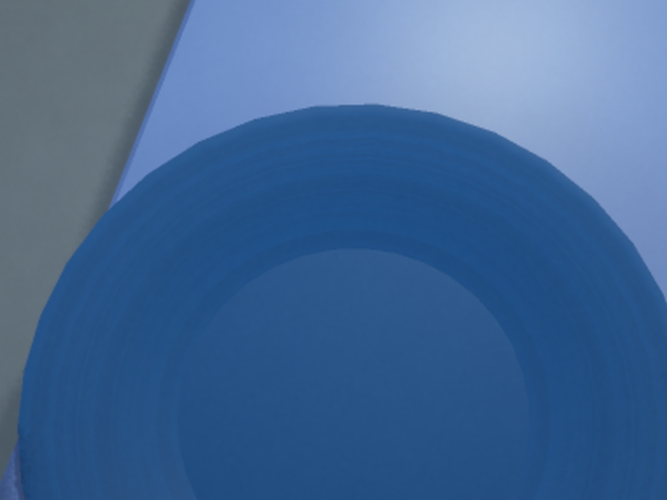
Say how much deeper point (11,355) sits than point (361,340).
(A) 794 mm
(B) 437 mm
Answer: (A) 794 mm
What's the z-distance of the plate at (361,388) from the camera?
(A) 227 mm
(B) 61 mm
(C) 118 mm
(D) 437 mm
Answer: (A) 227 mm
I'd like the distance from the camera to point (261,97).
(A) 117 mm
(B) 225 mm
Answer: (B) 225 mm
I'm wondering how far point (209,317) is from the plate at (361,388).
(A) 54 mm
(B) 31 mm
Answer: (A) 54 mm
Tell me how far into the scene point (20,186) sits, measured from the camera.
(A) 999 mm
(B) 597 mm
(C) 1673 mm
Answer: (A) 999 mm
